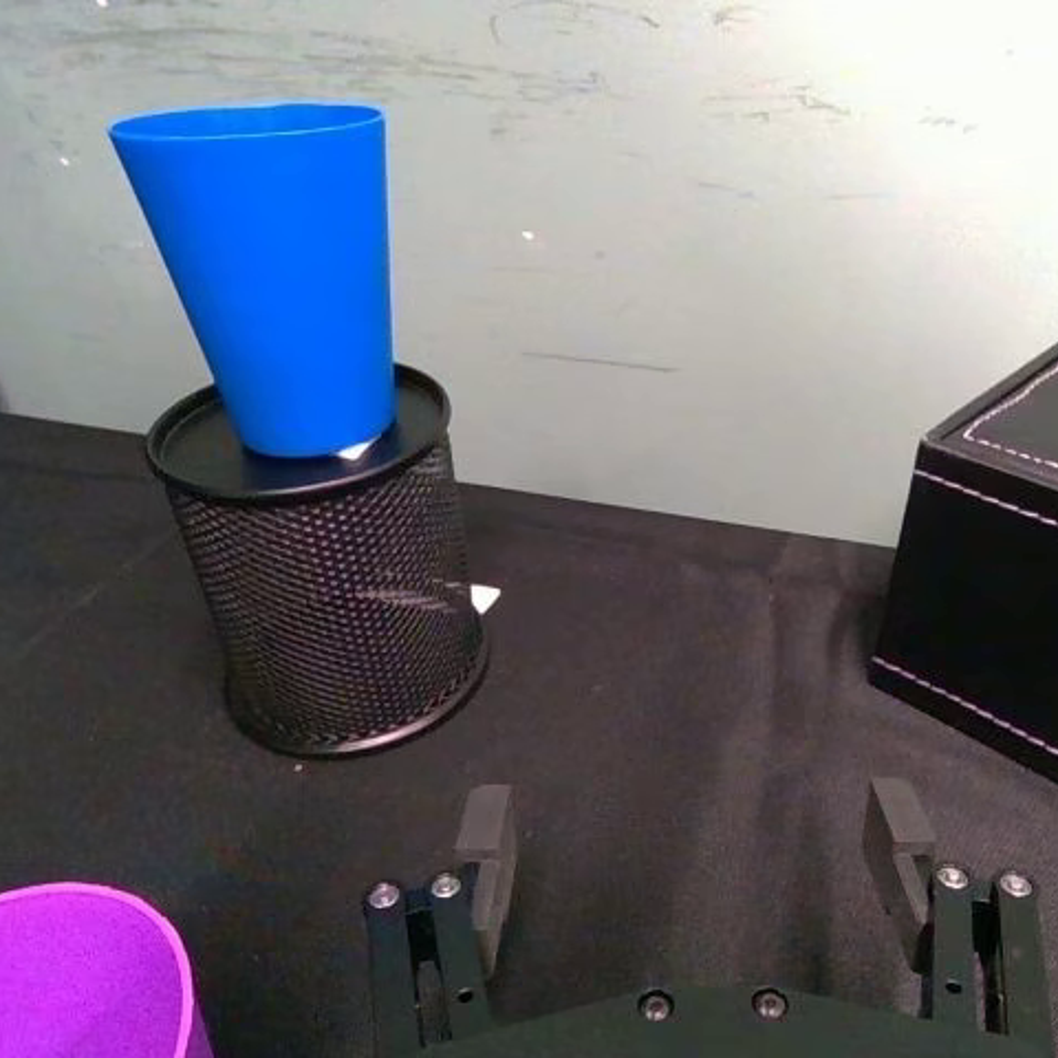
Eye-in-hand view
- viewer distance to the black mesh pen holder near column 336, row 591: 9 inches.
